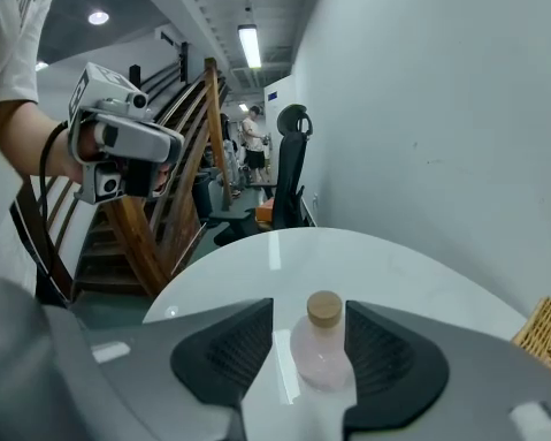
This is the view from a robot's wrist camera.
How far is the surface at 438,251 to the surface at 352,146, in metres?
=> 0.632 m
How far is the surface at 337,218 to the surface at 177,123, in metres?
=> 1.727 m
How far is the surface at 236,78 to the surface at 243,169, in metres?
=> 2.069 m
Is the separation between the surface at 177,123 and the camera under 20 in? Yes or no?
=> No
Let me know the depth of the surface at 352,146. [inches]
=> 29.5 in
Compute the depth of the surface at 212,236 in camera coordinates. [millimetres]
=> 2160 mm
